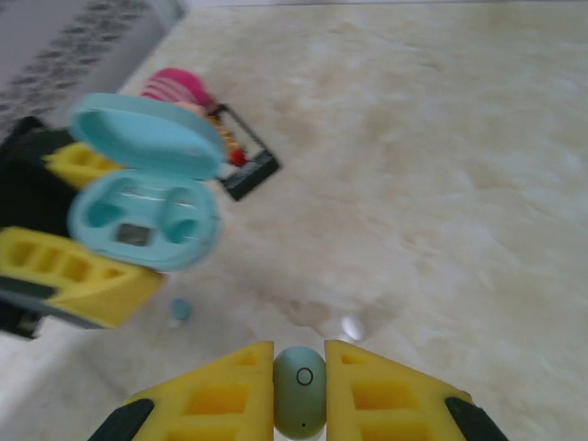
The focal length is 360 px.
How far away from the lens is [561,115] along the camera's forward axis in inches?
12.80

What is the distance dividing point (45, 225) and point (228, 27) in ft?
1.802

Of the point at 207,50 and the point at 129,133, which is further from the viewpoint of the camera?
the point at 207,50

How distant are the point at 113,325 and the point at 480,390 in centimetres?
23.6

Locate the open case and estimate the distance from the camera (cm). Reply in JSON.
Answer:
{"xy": [145, 219], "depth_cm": 14.1}

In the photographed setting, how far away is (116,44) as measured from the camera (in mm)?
657

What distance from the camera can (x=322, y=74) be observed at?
0.466 m

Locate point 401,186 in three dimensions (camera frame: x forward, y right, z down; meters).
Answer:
(0.346, 0.102, -0.037)

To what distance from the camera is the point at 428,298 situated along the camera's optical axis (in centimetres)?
28.7

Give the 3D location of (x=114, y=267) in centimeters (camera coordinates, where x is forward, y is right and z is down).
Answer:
(13.8, -6.9, 1.7)

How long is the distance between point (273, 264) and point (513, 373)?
210 millimetres

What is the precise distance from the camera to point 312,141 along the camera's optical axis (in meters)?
0.414

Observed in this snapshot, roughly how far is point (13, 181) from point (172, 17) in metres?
0.681

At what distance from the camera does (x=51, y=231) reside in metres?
0.183

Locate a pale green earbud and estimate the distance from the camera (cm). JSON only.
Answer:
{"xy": [299, 400], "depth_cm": 8.2}

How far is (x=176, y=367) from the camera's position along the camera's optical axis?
0.331m

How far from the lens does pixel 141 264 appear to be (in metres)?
0.136

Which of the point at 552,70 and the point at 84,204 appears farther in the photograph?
the point at 552,70

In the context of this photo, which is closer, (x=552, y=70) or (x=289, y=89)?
(x=552, y=70)
